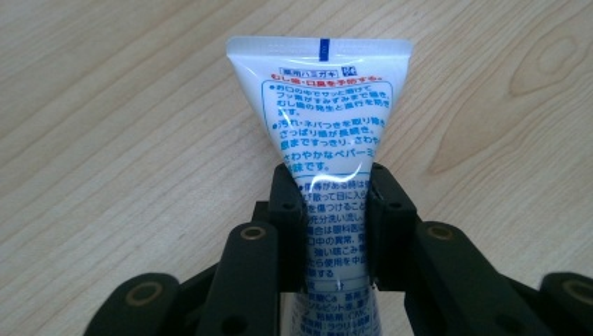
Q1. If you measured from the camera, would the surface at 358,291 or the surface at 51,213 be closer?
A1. The surface at 358,291.

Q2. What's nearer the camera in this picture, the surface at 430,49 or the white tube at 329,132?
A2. The white tube at 329,132.

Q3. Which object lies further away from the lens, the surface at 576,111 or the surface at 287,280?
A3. The surface at 576,111.

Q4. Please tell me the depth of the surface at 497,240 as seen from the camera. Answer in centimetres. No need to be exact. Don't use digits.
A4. Fourteen centimetres.

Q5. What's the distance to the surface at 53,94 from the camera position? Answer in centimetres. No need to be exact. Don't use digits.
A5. Thirteen centimetres.

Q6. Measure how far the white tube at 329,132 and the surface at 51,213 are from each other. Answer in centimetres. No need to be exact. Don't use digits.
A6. Twelve centimetres.

